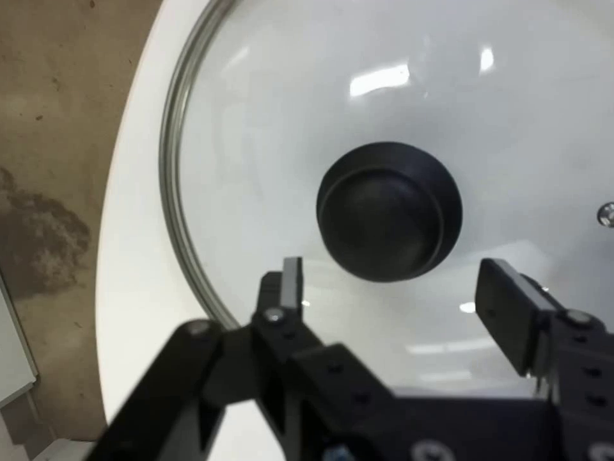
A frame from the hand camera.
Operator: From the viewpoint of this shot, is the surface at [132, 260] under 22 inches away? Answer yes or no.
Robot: yes
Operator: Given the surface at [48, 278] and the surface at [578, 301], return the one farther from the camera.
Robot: the surface at [48, 278]
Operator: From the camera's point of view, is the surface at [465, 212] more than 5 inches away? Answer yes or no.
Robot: yes
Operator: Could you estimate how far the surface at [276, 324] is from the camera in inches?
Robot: 4.7 inches
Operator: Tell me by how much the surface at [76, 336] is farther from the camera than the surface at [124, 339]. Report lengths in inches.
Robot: 43.0 inches
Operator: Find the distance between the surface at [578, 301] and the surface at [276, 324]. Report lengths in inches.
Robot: 6.5 inches
